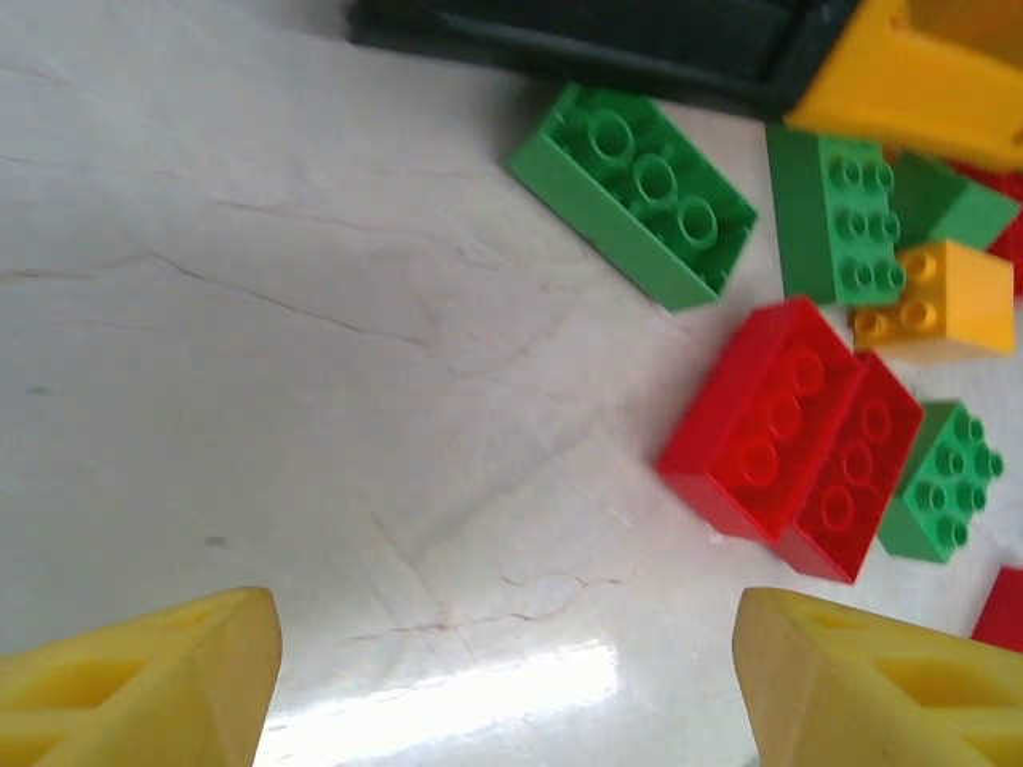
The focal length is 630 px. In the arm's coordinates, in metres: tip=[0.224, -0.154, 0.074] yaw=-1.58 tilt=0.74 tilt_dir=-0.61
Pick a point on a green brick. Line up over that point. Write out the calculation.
Green brick: at (635, 192)
Where the gripper would land: (390, 571)
Offset right in the picture ≈ 0.053 m
Offset up in the picture ≈ 0.091 m
Picture right, in the arm's axes = (cos(yaw), sin(yaw)) = (cos(-1.58), sin(-1.58)) = (-0.009, -1.000)
Picture up, in the arm's axes = (-sin(yaw), cos(yaw)) = (1.000, -0.009)
Move = offset right × picture right + offset up × picture up = 0.053 × (-0.009, -1.000) + 0.091 × (1.000, -0.009) = (0.091, -0.054) m
Target = tip + move = (0.224, -0.154) + (0.091, -0.054) = (0.315, -0.208) m
Length of the move = √(0.091² + (-0.054)²) = 0.106 m
Lined up already (within 0.02 m)? 0.106 ≥ 0.02, so no
